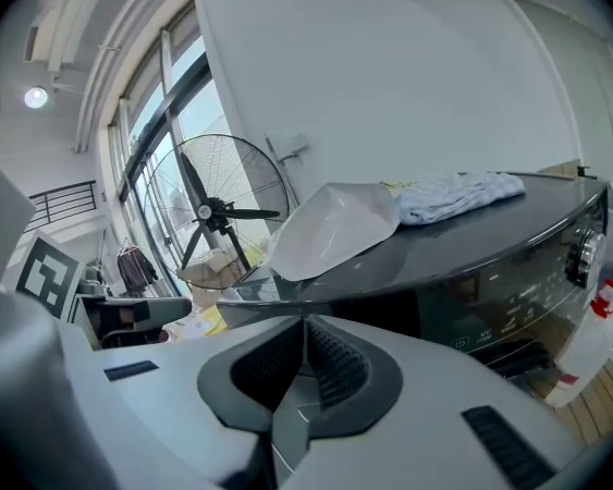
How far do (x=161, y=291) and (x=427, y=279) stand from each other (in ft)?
12.891

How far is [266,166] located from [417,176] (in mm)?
744

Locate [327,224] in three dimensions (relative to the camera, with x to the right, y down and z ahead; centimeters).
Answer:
(2.3, -2.2, 18.1)

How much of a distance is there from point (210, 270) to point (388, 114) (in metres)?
1.400

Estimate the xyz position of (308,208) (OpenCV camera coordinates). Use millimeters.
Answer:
(2, -39, 173)

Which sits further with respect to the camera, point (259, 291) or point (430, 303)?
point (259, 291)

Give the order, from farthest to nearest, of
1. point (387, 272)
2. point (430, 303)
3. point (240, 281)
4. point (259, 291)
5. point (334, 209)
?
1. point (240, 281)
2. point (259, 291)
3. point (334, 209)
4. point (387, 272)
5. point (430, 303)

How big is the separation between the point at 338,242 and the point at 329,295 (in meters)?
0.065

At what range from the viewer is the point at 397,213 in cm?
20.2

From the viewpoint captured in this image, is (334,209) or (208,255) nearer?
(334,209)

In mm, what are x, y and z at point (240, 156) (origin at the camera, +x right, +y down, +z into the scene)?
(-334, -438, 719)

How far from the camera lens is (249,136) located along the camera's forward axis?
82.6 cm

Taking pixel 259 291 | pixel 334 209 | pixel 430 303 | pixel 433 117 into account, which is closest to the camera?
pixel 430 303

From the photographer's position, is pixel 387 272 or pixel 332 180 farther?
pixel 332 180

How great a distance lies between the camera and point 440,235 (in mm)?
145

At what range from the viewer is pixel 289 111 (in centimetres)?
72.1

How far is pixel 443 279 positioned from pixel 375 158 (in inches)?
30.94

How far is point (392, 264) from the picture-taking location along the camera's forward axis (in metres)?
0.143

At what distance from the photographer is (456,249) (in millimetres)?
111

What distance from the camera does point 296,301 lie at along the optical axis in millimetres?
156

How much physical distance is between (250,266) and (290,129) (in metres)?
0.791

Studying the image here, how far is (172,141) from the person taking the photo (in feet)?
4.329

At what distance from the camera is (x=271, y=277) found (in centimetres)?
23.6
